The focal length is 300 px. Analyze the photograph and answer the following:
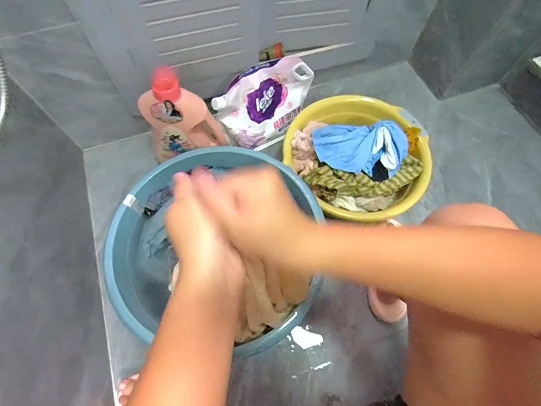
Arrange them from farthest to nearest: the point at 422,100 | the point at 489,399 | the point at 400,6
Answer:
the point at 422,100
the point at 400,6
the point at 489,399

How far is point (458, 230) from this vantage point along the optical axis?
26.1 centimetres

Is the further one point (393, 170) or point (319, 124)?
point (319, 124)

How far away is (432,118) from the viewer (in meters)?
1.139

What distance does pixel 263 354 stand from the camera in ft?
2.354

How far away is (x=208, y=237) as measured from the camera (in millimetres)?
240

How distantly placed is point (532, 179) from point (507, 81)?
1.107ft

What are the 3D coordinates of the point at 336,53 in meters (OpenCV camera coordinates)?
(0.225, -0.510, 1.011)

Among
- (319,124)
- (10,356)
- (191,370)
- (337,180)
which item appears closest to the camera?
(191,370)

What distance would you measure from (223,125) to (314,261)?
2.115 ft

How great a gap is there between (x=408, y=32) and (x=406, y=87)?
0.619 feet

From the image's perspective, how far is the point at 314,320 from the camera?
720 millimetres

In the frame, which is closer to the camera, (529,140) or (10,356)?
(10,356)

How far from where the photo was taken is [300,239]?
256 mm

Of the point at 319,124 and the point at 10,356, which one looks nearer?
the point at 10,356

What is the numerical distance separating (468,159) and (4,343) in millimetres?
1282

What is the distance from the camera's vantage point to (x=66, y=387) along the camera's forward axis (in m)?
0.514

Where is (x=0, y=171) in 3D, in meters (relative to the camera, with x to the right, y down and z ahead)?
(-0.478, -0.056, 0.526)

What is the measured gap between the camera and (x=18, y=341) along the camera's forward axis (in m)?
0.444

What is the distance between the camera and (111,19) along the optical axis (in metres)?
0.643

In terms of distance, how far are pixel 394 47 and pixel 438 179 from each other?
490mm

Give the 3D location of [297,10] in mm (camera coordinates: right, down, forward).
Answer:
(83, -594, 917)

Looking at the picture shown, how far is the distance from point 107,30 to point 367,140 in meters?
0.634
